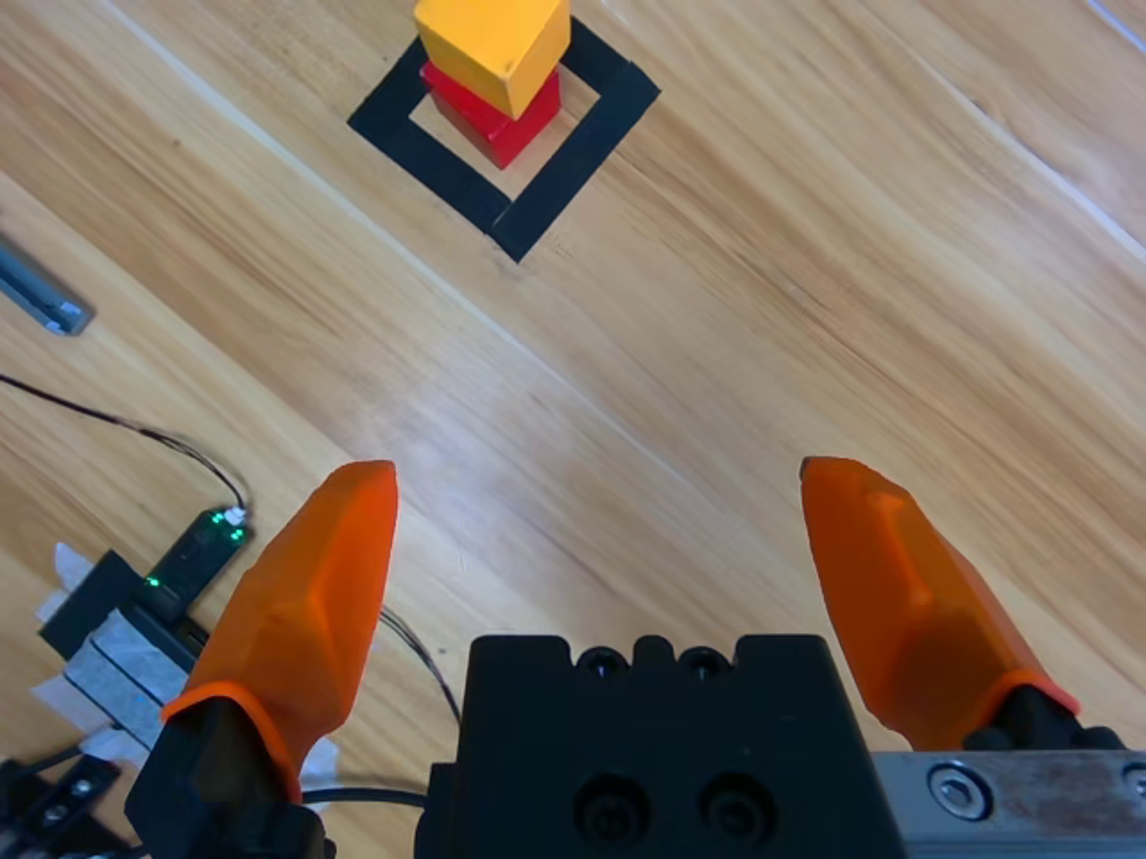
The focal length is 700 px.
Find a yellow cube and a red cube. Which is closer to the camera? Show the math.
Yellow cube: at (498, 45), depth ~ 24.0 cm
Red cube: at (498, 135), depth ~ 28.4 cm
Depths: 24.0 < 28.4
Answer: yellow cube
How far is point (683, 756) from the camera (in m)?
0.069
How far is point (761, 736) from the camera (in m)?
0.071
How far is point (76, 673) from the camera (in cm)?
31.8
